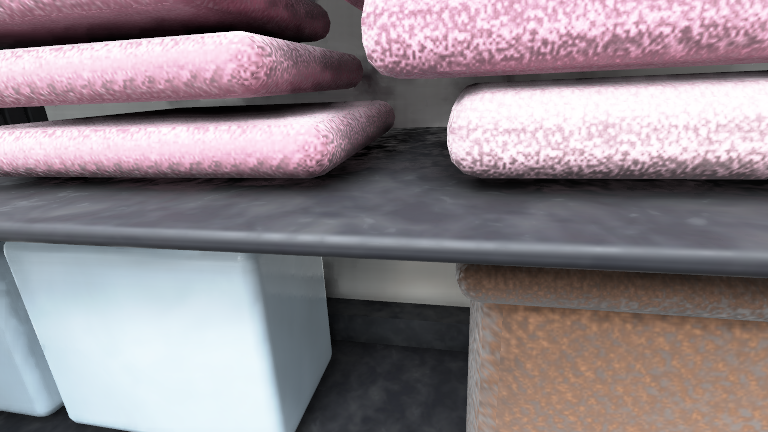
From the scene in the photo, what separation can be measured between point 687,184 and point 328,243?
1.022 ft

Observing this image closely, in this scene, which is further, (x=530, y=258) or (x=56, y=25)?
(x=56, y=25)

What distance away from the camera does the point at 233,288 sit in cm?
61.1

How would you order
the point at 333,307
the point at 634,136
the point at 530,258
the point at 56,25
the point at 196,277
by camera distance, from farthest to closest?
the point at 333,307 > the point at 196,277 > the point at 56,25 > the point at 634,136 > the point at 530,258

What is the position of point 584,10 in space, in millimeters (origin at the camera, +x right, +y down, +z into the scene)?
(134, -137, 258)

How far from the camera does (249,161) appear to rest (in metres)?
0.346

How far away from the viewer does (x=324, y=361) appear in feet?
3.019

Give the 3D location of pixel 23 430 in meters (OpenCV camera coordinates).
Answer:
(-0.765, 0.455, 0.823)

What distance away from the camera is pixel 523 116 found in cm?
28.9

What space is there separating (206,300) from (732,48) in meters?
0.687

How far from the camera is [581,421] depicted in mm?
341

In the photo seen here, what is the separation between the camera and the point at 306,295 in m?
0.804

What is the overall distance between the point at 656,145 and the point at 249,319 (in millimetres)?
583

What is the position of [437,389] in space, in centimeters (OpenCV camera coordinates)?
(12.2, 39.4, 88.1)

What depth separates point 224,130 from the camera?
0.350 metres

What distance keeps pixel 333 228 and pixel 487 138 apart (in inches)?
5.36

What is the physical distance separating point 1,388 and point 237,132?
3.099 ft

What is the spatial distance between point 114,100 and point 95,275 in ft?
1.411

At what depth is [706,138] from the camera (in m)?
0.268

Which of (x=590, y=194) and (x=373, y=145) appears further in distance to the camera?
(x=373, y=145)

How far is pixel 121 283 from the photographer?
2.151ft

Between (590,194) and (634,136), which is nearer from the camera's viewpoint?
(634,136)

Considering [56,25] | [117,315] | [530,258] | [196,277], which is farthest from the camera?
[117,315]
